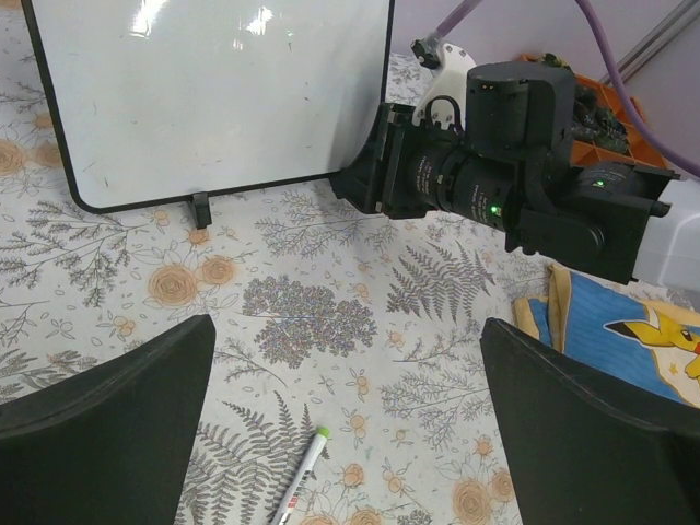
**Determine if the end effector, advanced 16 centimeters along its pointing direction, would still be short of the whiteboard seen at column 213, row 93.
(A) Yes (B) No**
A

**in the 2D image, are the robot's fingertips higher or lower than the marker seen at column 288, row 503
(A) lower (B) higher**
B

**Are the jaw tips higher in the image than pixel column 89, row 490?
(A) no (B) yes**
B

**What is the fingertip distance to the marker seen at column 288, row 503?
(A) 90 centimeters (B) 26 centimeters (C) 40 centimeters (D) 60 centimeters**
B

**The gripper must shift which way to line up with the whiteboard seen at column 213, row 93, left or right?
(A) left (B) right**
A

